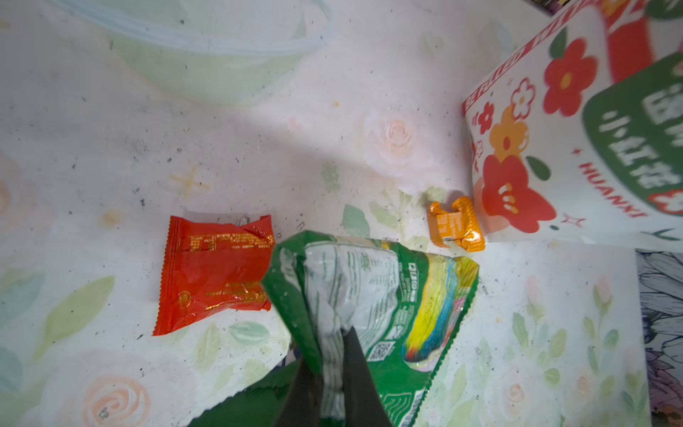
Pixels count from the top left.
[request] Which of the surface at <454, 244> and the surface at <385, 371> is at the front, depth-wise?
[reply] the surface at <385, 371>
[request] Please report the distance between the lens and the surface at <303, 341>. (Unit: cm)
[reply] 7.7 cm
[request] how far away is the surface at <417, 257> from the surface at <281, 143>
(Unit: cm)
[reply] 18.8 cm
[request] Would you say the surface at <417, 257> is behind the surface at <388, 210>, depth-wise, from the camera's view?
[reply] no
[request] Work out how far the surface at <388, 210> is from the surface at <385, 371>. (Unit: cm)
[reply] 19.3 cm
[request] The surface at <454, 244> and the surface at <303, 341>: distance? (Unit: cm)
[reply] 29.7 cm
